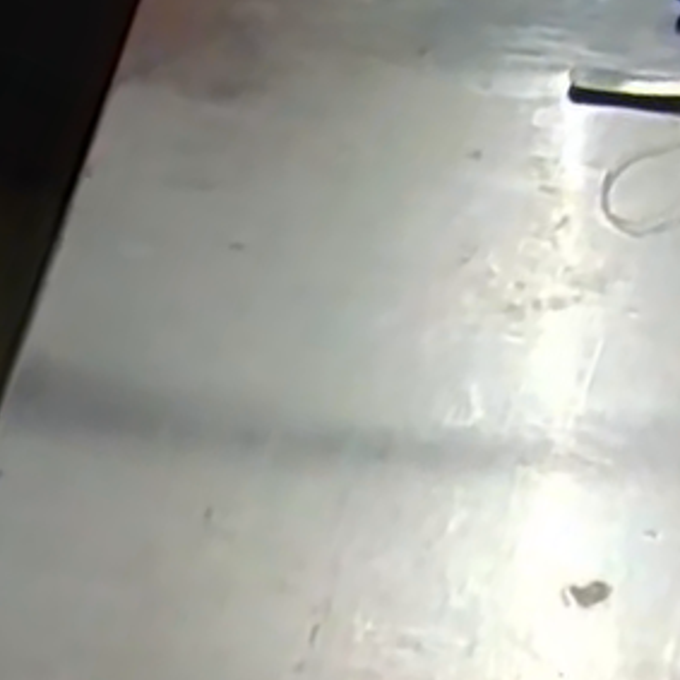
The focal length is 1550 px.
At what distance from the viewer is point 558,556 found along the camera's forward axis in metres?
0.344

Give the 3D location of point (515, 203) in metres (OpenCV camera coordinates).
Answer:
(0.048, -0.037, 0.418)

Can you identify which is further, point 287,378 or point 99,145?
point 99,145

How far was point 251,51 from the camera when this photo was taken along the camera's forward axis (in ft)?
1.517

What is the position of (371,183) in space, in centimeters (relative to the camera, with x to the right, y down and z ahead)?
(0.9, -4.3, 42.3)

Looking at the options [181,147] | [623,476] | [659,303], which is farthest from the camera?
[181,147]

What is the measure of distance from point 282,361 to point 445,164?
79 millimetres

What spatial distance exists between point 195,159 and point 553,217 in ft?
0.331

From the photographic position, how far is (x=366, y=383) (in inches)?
15.03

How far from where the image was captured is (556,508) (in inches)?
13.90

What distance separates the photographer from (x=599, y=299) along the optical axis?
0.394 meters

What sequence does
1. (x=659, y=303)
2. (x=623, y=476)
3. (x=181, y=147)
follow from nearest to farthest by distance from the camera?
(x=623, y=476), (x=659, y=303), (x=181, y=147)

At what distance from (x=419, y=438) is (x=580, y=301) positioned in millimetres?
59

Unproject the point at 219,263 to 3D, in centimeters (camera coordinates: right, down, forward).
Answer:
(-3.2, -2.0, 41.0)

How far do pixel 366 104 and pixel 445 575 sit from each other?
0.155m

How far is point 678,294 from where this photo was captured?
394mm

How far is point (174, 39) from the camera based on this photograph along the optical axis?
47.4cm

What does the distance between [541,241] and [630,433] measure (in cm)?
6.5

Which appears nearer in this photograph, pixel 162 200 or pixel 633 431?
pixel 633 431

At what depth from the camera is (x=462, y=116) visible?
1.440ft

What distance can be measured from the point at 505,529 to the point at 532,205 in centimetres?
10.4

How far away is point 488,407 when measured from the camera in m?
0.374
